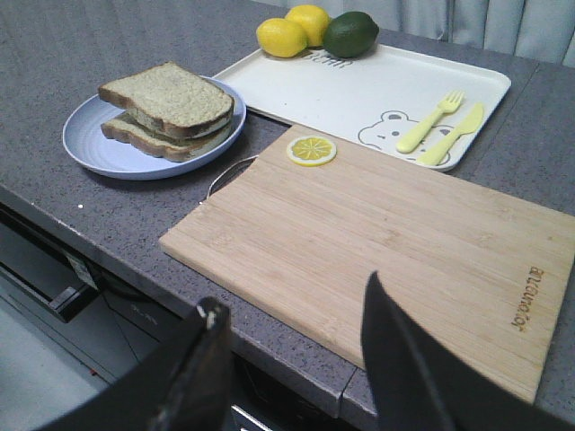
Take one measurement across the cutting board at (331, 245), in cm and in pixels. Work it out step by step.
Real size ≈ 32.6 cm
Opposite edges: (203, 203), (555, 321)
Apparent size = sqrt((555 - 203)^2 + (321 - 203)^2) = 371 px
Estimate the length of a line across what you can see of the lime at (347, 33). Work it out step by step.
Real size ≈ 7.4 cm
Opposite edges: (329, 24), (372, 45)
Apparent size = sqrt((372 - 329)^2 + (45 - 24)^2) = 48 px
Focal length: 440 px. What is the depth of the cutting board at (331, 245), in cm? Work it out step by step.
Depth = focal length * real size / apparent size = 440 * 32.6 / 371 = 38.7 cm
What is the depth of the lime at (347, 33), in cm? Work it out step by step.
Depth = focal length * real size / apparent size = 440 * 7.4 / 48 = 67.8 cm
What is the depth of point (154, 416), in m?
0.065
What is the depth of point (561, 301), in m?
0.356
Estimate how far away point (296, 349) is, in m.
0.351
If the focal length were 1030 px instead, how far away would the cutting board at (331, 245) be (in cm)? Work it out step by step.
Depth = focal length * real size / apparent size = 1030 * 32.6 / 371 = 90.5 cm
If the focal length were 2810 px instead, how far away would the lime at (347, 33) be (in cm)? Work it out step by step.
Depth = focal length * real size / apparent size = 2810 * 7.4 / 48 = 433.2 cm
